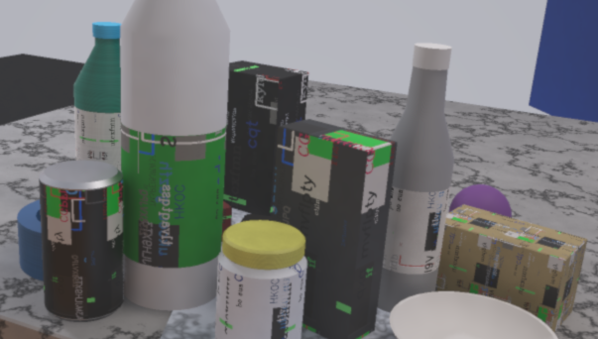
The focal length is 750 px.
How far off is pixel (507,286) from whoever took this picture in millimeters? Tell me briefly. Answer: Around 657 mm.
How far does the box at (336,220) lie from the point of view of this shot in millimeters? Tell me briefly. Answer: Close to 578 mm.
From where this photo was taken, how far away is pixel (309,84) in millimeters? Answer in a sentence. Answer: I'd estimate 1626 mm.
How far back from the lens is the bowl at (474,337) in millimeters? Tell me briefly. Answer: Maybe 622 mm.
